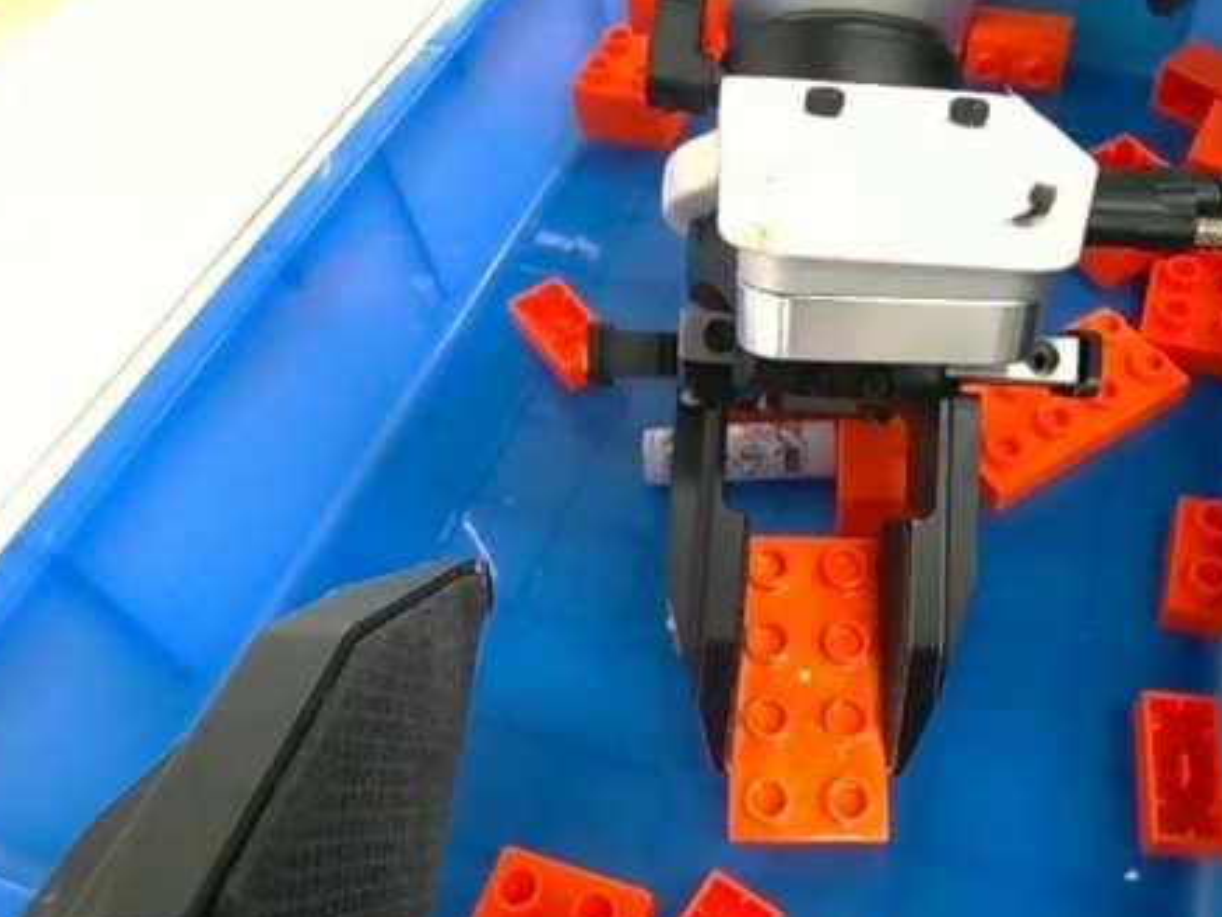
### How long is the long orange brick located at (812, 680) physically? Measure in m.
Roughly 0.061 m at its longest.

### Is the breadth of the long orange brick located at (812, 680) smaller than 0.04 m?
Yes.

